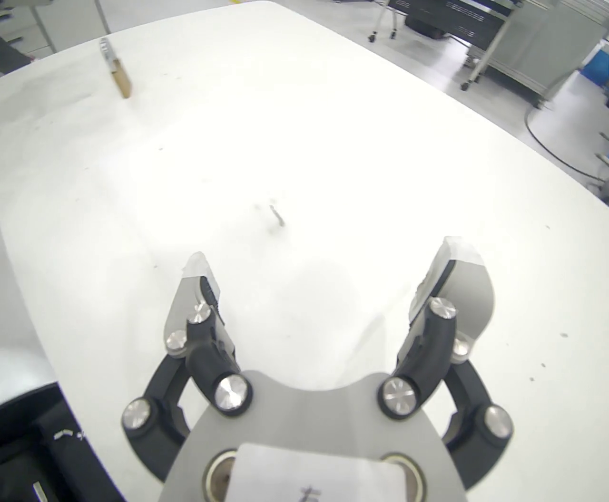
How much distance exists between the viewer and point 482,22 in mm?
1665

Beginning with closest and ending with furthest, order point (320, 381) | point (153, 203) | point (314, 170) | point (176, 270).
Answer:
point (320, 381)
point (176, 270)
point (153, 203)
point (314, 170)

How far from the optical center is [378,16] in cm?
264.5

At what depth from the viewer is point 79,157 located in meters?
0.231

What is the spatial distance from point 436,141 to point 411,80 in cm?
16.4

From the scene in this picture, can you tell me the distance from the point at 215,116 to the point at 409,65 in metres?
2.484

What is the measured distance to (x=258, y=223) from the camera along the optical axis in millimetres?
217

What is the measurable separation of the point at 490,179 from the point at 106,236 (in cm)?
43.6

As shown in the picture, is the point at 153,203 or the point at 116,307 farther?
the point at 153,203

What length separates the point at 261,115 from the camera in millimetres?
295

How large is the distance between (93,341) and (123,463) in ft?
0.280

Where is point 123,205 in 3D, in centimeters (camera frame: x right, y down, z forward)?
(-18.1, -3.4, 21.0)

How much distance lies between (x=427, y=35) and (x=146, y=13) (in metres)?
3.077

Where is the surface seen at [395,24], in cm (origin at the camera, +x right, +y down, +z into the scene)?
(98.3, -250.0, 250.4)

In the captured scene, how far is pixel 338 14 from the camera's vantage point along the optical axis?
8.265ft

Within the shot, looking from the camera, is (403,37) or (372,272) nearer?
(372,272)

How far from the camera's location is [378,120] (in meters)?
0.320

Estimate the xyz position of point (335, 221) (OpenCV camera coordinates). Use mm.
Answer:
(26, -19, 229)

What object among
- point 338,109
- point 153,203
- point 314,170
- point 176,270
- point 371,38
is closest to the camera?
point 176,270

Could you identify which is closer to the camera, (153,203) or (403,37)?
(153,203)

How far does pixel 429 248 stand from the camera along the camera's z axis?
228 millimetres

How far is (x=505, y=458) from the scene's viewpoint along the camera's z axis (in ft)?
0.492

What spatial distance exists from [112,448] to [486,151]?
1.640 ft
